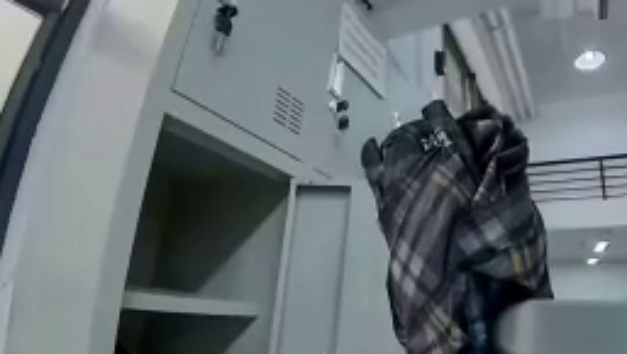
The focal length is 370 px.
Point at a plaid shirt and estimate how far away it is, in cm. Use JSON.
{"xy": [457, 233], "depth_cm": 16.0}
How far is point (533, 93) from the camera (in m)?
5.68
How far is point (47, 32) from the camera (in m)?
0.88
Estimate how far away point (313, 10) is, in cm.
68.5
